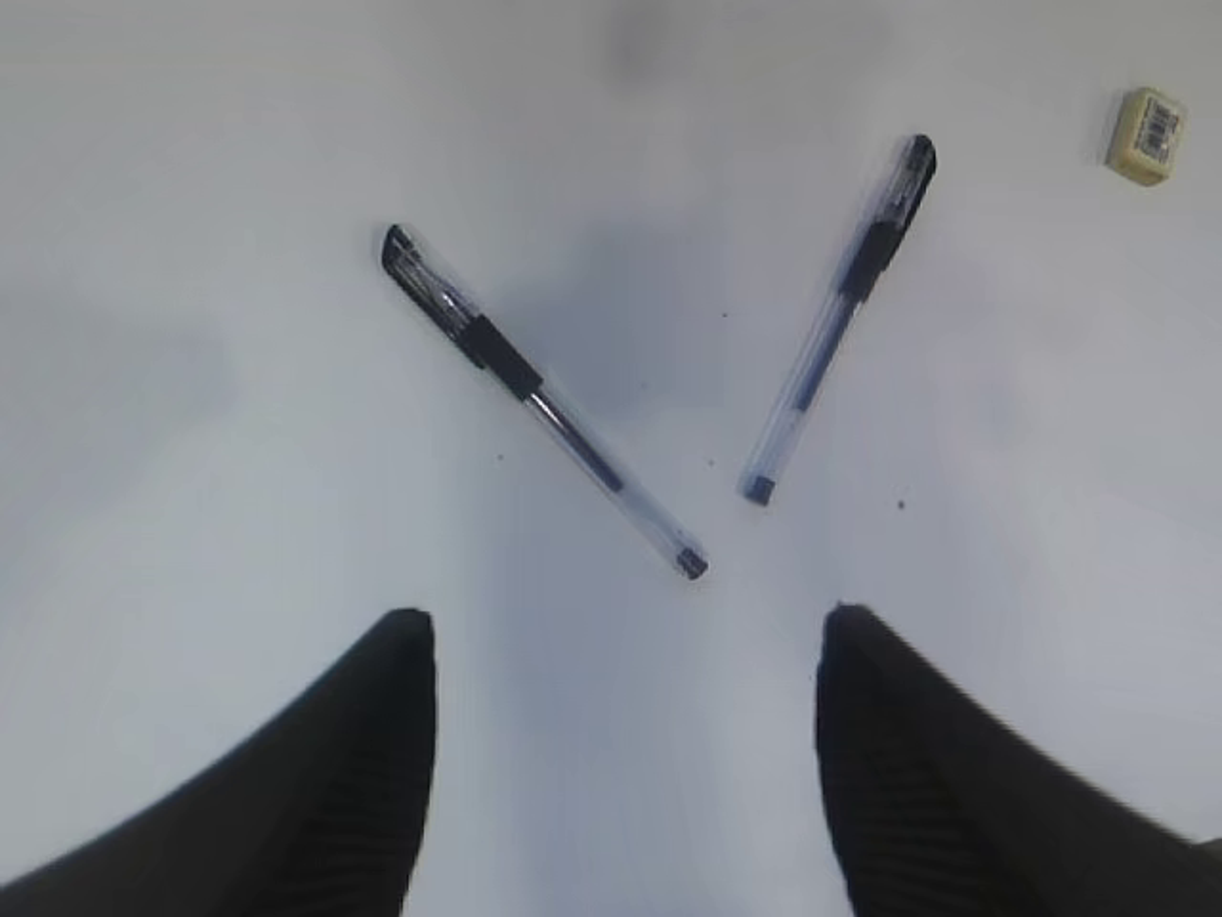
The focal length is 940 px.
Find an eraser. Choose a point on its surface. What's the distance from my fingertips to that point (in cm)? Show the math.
Where the fingertips would meet: pixel (629, 674), depth ≈ 12.0 cm
Eraser: pixel (1146, 132), depth ≈ 36.2 cm
Ahead = object depth − fingertip depth = 36.2 − 12.0 = 24.2 cm
Right of the fingertips ≈ 20.2 cm
Down from the fingertips ≈ -14.4 cm
Straight-line distance = √(ahead² + right² + down²) = √(24.2² + 20.2² + (-14.4)²) = 34.7 cm
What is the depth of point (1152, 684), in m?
0.36
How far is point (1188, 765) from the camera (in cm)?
36.1
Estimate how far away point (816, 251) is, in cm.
33.9
